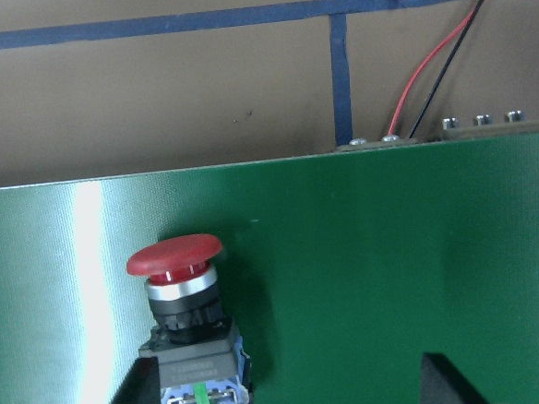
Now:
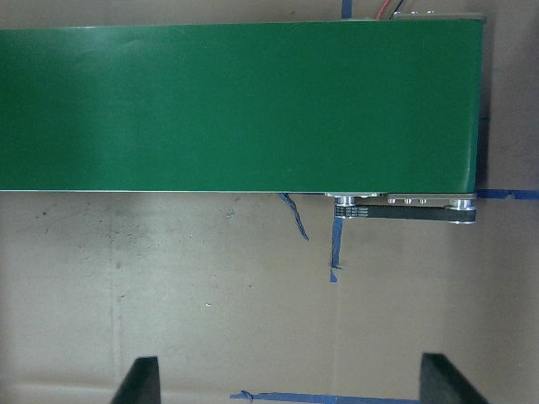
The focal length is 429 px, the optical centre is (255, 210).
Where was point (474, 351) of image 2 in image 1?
out of view
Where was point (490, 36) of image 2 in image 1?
out of view
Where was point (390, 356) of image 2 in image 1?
out of view
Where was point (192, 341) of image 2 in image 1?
out of view
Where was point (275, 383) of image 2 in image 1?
out of view
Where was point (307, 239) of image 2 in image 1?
out of view
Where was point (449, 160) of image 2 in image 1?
out of view
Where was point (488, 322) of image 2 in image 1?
out of view
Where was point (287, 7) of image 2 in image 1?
[240, 104]
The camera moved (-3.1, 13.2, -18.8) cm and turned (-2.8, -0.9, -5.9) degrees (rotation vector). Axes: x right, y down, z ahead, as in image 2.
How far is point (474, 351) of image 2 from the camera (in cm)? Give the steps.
Same point in image 1: out of view, so can't triangulate
Depth ≈ 47.1 cm
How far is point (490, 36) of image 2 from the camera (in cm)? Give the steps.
Same point in image 1: out of view, so can't triangulate
Depth ≈ 43.0 cm
